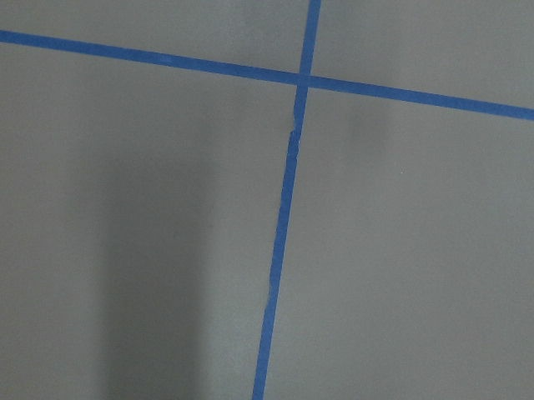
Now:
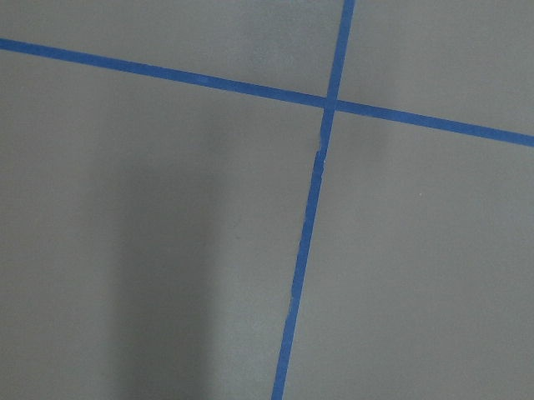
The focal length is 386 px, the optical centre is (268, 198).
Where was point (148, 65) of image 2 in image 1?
[108, 46]
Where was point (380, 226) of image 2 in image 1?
[360, 208]
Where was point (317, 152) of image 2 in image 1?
[291, 133]
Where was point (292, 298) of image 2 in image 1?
[271, 287]
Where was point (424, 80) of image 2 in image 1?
[402, 51]
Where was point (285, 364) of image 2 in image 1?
[266, 355]
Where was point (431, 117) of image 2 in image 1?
[411, 91]
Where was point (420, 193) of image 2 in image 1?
[402, 172]
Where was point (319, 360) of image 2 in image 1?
[301, 349]
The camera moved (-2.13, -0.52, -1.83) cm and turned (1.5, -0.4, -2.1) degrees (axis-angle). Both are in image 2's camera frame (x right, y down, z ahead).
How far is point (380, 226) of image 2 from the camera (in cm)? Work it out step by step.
Same point in image 1: (360, 208)
Lens distortion: small
Without the rotation = (360, 208) rotated by (-1.5, 0.4, 2.1) degrees = (362, 222)
Parallax in x = 362 - 380 = -18 px
Pixels from centre = 362 - 268 = 94 px
Depth = (focal length * move right - pixels from centre * move ahead) / parallax = (386 * (-2.13) - 94 * (-1.83)) / (-18) = (-822.18 - (-172.02)) / (-18) = -650.16 / (-18) = 36.1 cm
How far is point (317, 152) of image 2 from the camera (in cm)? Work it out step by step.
Same point in image 1: (291, 133)
Lens distortion: small
Without the rotation = (291, 133) rotated by (-1.5, 0.4, 2.1) degrees = (296, 144)
Parallax in x = 296 - 317 = -21 px
Pixels from centre = 296 - 268 = 28 px
Depth = (focal length * move right - pixels from centre * move ahead) / parallax = (386 * (-2.13) - 28 * (-1.83)) / (-21) = (-822.18 - (-51.24)) / (-21) = -770.94 / (-21) = 36.7 cm
